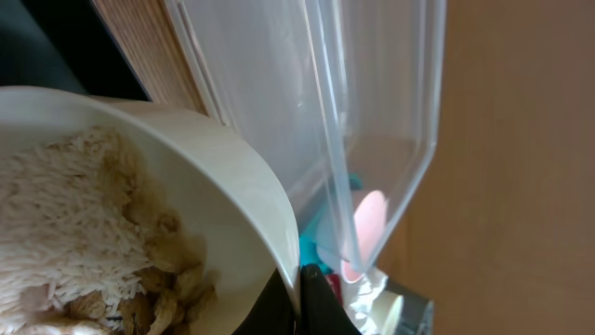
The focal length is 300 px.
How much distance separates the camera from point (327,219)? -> 361 mm
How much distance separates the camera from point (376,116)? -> 353 mm
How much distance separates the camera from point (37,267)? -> 107 mm
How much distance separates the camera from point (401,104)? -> 322 mm
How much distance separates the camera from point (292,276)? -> 75 mm
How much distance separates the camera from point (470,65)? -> 467 mm
